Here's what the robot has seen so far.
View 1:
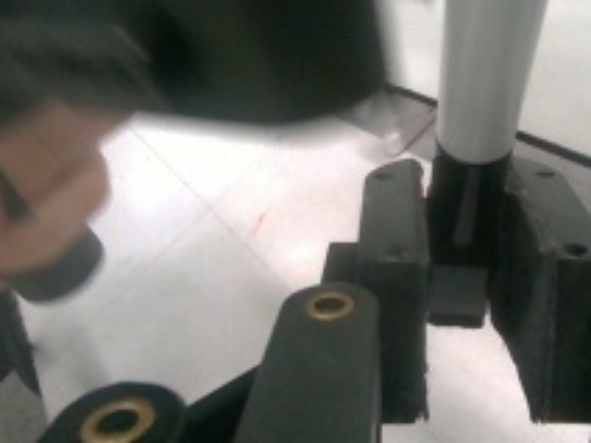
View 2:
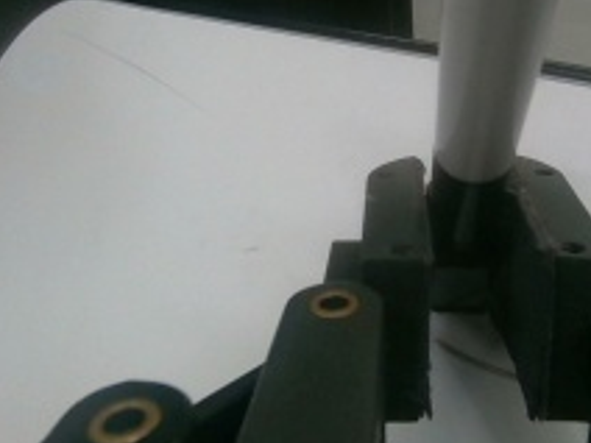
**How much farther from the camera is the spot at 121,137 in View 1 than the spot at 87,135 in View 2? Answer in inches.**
8.9 in.

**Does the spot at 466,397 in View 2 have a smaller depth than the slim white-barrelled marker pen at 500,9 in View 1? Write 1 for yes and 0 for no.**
0

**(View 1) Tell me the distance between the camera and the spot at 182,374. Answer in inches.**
9.9 in.

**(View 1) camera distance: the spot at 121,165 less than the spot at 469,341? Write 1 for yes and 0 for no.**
0

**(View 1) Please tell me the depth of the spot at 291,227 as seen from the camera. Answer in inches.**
10.5 in.

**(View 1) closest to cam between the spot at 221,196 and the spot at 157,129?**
The spot at 221,196.

